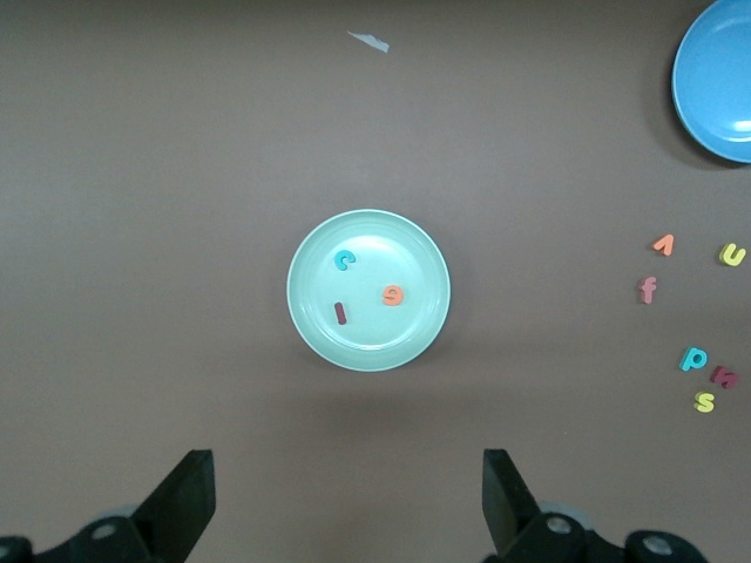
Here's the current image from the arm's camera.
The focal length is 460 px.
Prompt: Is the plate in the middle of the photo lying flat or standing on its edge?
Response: Lying flat

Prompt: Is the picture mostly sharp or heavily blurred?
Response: Mostly sharp

Prompt: How should the TCP move, along its own three axes, to reach the green plate at (405,251)?
Response: right by 0.042 metres, up by 0.070 metres and forward by 0.408 metres

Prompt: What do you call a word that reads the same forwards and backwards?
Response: A palindrome

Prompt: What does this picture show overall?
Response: A gripper's dark jaws reach over a grey-brown surface with a mint plate holding a few small letters, more colourful letters to the right, and part of a blue dish in the corner.

